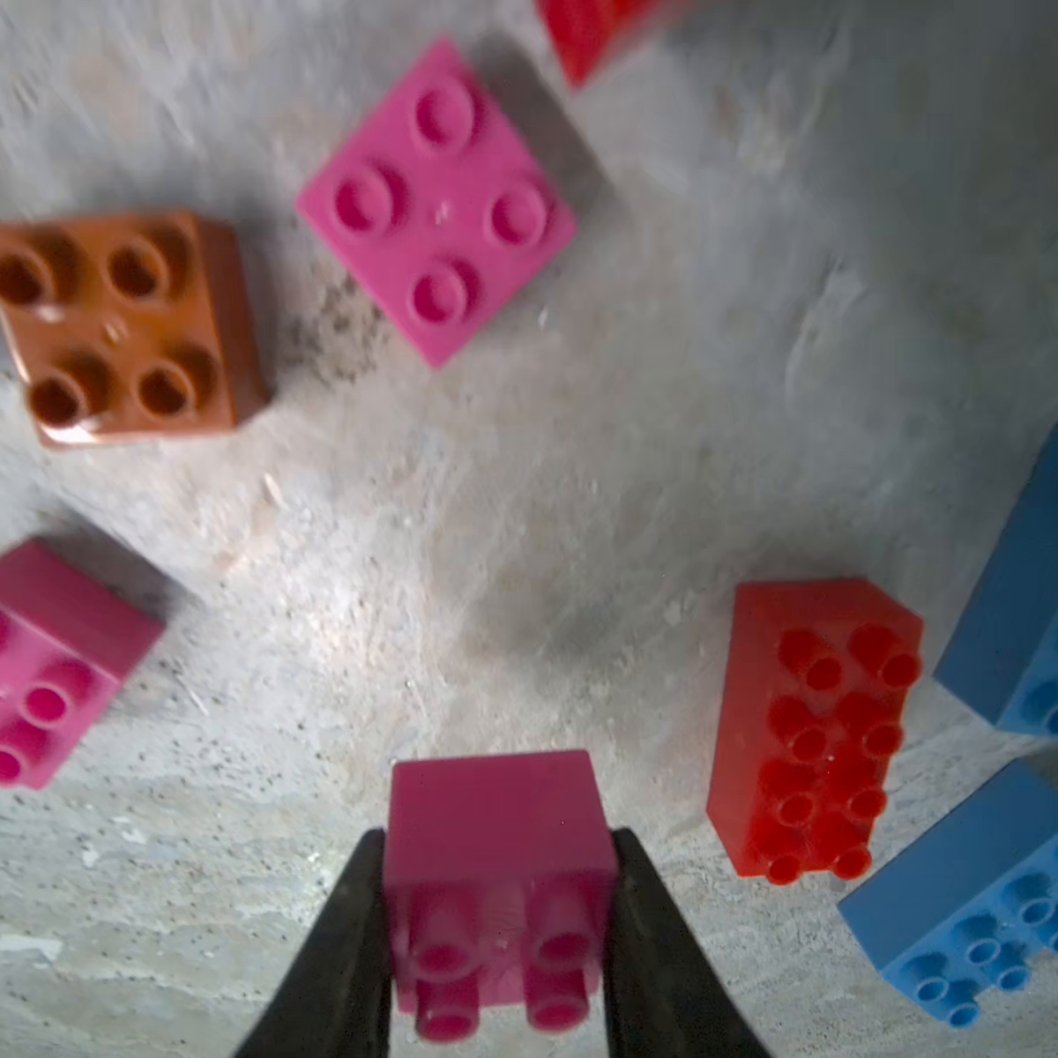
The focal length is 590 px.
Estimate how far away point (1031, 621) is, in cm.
12.7
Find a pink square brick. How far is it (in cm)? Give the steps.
Location: (435, 207)
Opposite edges: (355, 275), (517, 135)
Size in the image = √((517 - 355)² + (275 - 135)²) = 214 px
True size ≈ 3.0 cm
Depth = focal length × true size / size in the image = 590 × 3.0 / 214 = 8.3 cm
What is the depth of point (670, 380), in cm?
11.8
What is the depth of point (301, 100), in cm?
9.7
